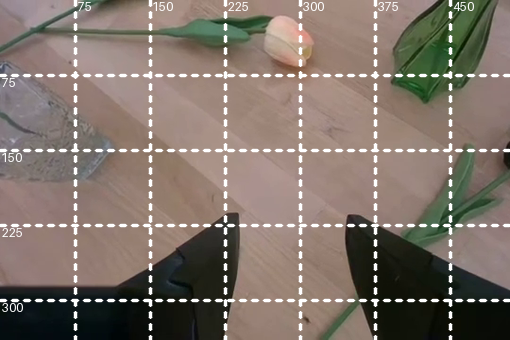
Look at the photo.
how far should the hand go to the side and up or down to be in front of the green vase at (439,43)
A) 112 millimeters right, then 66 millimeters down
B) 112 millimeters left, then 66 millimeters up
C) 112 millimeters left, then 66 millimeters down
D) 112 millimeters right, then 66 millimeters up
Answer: D) 112 millimeters right, then 66 millimeters up
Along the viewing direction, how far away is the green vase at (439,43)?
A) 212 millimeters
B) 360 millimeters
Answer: A) 212 millimeters
